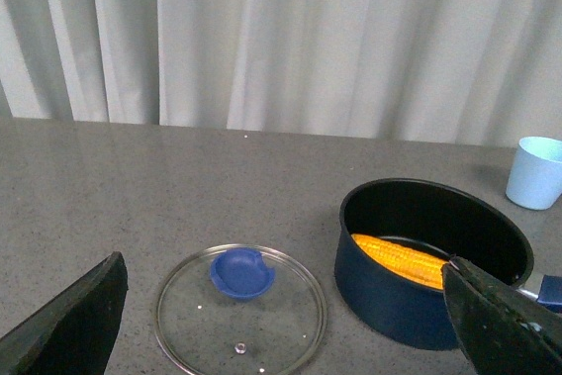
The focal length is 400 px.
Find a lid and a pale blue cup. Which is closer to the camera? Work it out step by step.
Lid: at (229, 340), depth ≈ 35.8 cm
Pale blue cup: at (534, 185), depth ≈ 52.9 cm
Compare the depths: 35.8 < 52.9
Closer: lid
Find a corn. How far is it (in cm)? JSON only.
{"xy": [409, 263], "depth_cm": 38.6}
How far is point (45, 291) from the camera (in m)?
0.405
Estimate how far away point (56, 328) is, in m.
0.071
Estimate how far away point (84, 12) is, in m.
0.650
